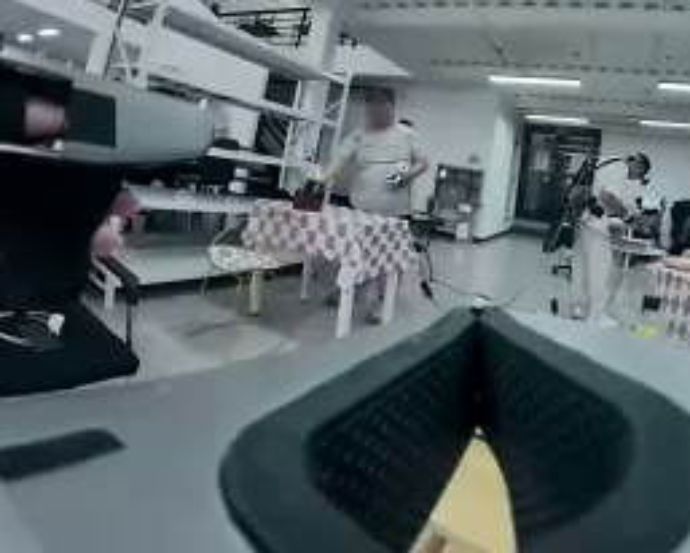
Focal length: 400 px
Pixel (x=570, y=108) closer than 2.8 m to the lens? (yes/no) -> No
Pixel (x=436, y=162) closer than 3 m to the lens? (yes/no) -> No
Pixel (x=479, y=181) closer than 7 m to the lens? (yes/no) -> Yes
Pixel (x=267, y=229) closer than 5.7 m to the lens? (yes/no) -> Yes
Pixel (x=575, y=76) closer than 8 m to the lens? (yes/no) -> Yes
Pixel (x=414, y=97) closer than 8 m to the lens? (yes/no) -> Yes
